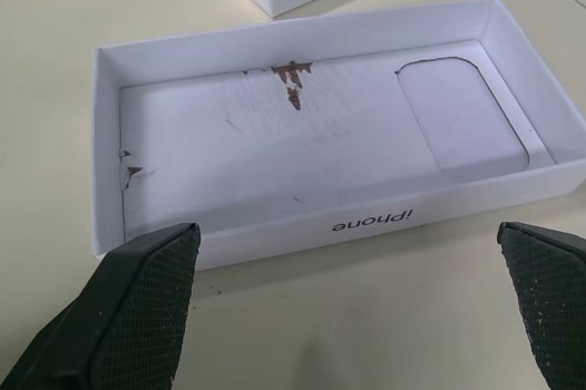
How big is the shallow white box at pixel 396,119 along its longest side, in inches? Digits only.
8.6
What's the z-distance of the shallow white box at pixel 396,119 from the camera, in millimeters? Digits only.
227
